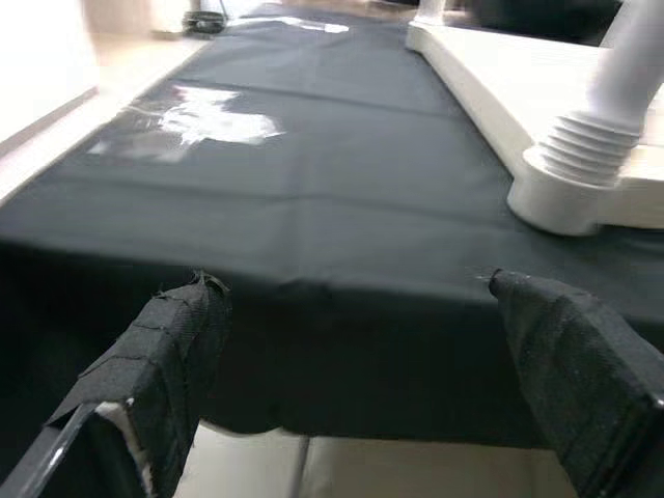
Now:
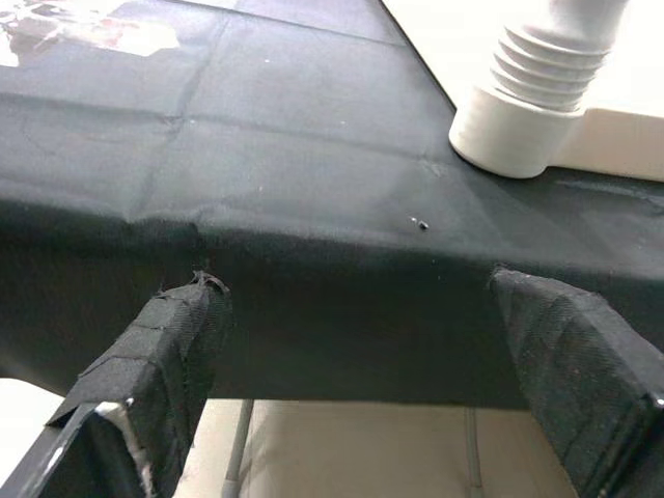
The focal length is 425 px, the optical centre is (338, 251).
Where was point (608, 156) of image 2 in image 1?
[643, 212]
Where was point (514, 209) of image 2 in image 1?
[566, 259]
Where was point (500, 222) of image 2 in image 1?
[557, 270]
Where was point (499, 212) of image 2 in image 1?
[555, 261]
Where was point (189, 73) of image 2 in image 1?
[296, 155]
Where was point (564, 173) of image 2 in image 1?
[606, 227]
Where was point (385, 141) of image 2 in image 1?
[456, 206]
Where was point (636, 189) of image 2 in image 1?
out of view
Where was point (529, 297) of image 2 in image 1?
on the gripper
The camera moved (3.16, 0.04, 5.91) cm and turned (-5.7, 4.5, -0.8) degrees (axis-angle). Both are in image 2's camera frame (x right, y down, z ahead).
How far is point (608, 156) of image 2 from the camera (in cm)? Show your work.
Same point in image 1: (643, 212)
Lens distortion: small
Corrected for the turn = (643, 212) rotated by (5.7, -4.5, 0.8) degrees = (599, 176)
Parallax in y = 176 - 156 = 20 px
Pixels from centre = 176 - 251 = -75 px
Depth = (focal length · move down - pixels from centre · move ahead) / parallax = (425 · 0.04 - (-75) · 5.91) / 20 = (17 - (-443.25)) / 20 = 460.25 / 20 = 23.0 cm
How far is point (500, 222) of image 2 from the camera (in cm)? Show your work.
Same point in image 1: (557, 270)
Lens distortion: small
Corrected for the turn = (557, 270) rotated by (5.7, -4.5, 0.8) degrees = (516, 230)
Parallax in x = 516 - 500 = 16 px
Pixels from centre = 516 - 338 = 178 px
Depth = (focal length · move right - pixels from centre · move ahead) / parallax = (425 · 3.16 - 178 · 5.91) / 16 = (1343 - 1051.98) / 16 = 291.02 / 16 = 18.2 cm
